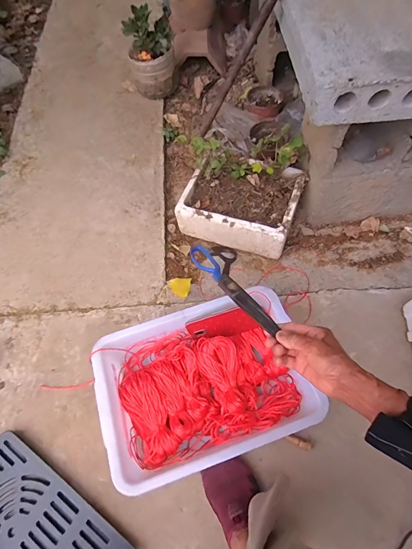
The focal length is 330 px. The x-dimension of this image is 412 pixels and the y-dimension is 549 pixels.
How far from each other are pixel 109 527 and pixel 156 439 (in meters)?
0.174

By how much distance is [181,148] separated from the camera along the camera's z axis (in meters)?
1.118

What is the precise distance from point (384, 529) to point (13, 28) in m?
2.224

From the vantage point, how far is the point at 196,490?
633mm

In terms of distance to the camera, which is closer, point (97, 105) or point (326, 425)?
point (326, 425)

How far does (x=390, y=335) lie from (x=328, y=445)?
29.1 cm

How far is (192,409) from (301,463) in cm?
25.5

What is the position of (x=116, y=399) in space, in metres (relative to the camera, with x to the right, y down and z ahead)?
(-0.185, 0.257, 0.671)

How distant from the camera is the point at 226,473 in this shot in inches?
24.17

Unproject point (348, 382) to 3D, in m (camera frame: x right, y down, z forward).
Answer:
(0.180, 0.136, 0.405)

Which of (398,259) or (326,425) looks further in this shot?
(398,259)

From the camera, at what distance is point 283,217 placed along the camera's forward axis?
85.1cm

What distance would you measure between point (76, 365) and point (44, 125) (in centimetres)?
89.3

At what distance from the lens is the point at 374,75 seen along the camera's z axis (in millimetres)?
566

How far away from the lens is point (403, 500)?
62.4 cm

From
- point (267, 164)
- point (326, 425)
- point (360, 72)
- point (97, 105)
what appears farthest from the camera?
point (97, 105)

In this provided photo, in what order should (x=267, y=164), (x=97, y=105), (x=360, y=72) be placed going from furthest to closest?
1. (x=97, y=105)
2. (x=267, y=164)
3. (x=360, y=72)

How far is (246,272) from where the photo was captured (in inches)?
34.90

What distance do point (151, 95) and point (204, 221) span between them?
2.145 ft

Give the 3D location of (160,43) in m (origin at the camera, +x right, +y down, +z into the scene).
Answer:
(-0.157, -0.800, 1.140)

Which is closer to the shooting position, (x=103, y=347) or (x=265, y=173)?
(x=103, y=347)

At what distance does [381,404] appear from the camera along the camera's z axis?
0.392 meters

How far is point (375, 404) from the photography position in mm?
394
